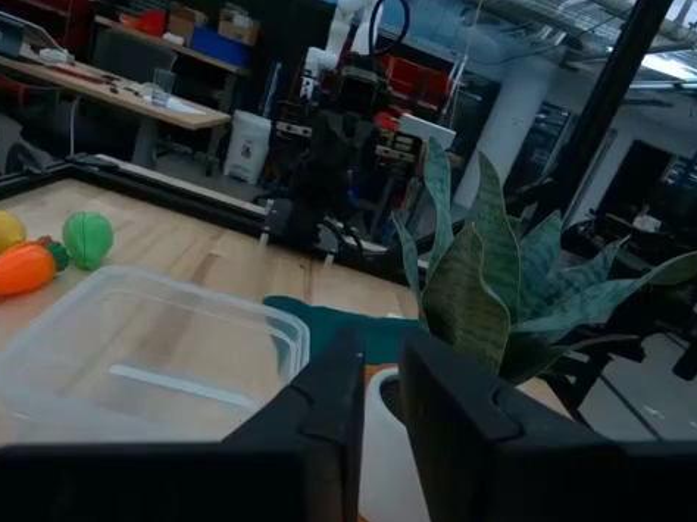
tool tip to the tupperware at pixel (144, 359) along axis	9.5 in
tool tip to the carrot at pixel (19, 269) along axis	10.9 in
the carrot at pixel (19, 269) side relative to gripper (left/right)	Left
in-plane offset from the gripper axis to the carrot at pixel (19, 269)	11.1 in to the left; 3.3 in down
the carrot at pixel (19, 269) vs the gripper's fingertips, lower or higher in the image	Higher
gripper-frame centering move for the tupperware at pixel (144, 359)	6.7 in to the left; 5.8 in down
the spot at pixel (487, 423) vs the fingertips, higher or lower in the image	Lower
